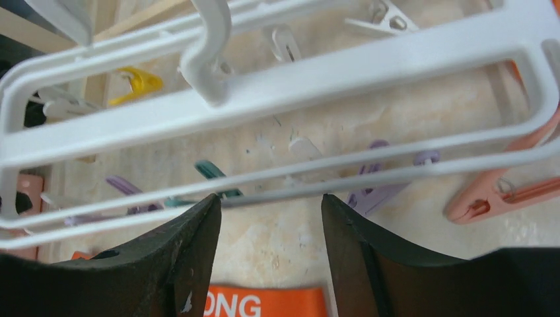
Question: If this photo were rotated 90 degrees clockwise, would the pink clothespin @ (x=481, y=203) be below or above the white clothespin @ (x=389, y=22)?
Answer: below

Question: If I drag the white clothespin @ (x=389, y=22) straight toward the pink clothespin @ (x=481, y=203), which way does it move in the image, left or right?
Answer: right

